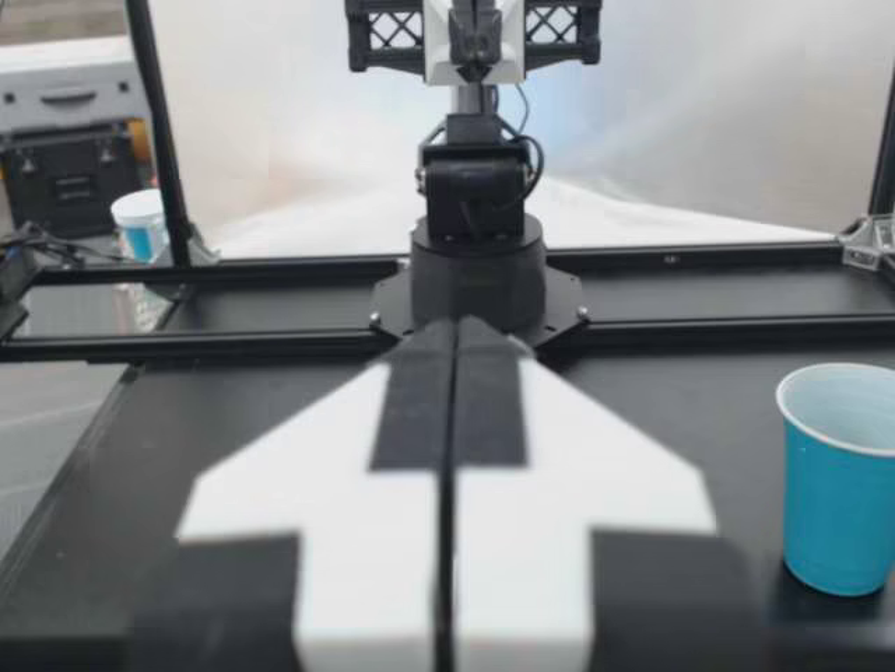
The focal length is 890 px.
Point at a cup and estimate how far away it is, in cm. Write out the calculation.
Location: (839, 478)
Endpoints: (834, 363), (834, 595)
Apparent span = 595 − 363 = 232 px
True span ≈ 14.1 cm
Distance = focal length × true span / apparent span = 890 × 14.1 / 232 = 54.1 cm
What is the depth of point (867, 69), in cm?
100.2
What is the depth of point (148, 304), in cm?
95.0
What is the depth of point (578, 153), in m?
1.11
